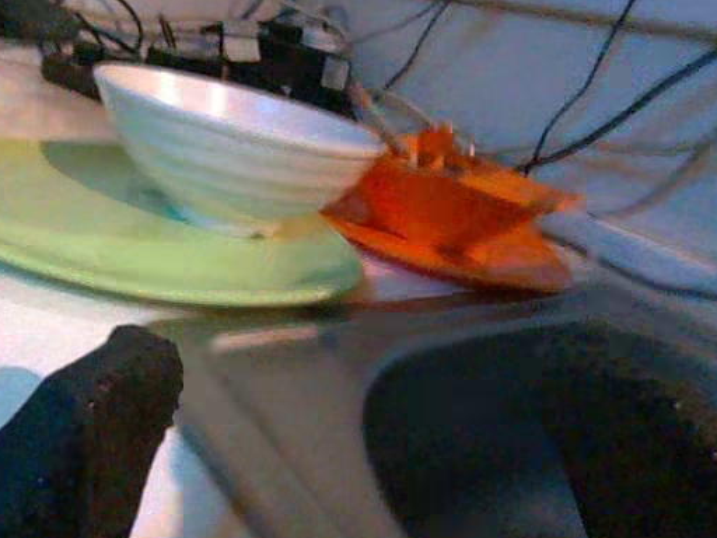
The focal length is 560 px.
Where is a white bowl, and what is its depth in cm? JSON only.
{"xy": [244, 159], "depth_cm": 25.5}
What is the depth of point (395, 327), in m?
0.274
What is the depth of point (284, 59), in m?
0.680
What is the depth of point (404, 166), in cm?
35.0
